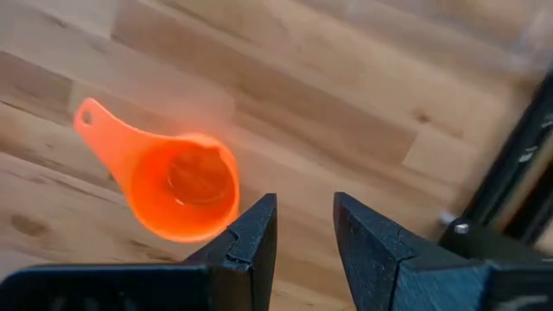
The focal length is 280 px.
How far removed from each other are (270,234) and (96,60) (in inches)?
9.76

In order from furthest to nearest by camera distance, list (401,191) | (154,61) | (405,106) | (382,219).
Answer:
(401,191)
(405,106)
(154,61)
(382,219)

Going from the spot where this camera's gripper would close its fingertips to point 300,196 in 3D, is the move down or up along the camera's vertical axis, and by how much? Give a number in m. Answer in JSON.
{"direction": "down", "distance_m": 0.022}

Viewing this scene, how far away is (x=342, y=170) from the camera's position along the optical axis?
27.6 cm

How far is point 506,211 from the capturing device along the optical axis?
280mm

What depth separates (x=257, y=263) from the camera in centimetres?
6.2

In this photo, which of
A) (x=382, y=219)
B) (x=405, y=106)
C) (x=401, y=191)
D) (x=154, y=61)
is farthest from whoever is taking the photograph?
(x=401, y=191)

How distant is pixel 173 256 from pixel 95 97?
0.169 meters

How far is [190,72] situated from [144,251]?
0.610 ft

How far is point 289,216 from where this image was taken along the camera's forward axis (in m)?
0.285

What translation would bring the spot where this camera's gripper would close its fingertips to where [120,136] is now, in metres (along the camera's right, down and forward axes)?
(-0.130, -0.033, 0.097)

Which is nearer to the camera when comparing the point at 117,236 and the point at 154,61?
the point at 154,61

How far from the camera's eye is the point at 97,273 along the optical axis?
34mm

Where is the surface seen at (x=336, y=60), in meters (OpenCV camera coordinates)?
(0.049, -0.086, 0.250)

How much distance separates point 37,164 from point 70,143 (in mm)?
38

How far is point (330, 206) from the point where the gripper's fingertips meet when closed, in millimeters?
183

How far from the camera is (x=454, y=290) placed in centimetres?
4.4

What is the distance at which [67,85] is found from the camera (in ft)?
0.798

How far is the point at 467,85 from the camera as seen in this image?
262 mm

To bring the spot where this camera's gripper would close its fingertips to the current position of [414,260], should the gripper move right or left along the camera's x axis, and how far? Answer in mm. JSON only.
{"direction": "right", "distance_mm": 17}

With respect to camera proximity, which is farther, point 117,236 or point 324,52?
point 117,236

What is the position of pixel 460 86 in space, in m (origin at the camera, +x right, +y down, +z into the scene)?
(0.168, -0.065, 0.262)

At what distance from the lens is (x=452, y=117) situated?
269 millimetres

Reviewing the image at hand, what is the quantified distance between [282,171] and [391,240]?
0.676ft

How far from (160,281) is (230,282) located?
1.1 cm

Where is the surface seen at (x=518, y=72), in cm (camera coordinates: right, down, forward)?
(22.1, -7.9, 26.1)

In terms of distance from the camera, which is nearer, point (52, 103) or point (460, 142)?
point (52, 103)
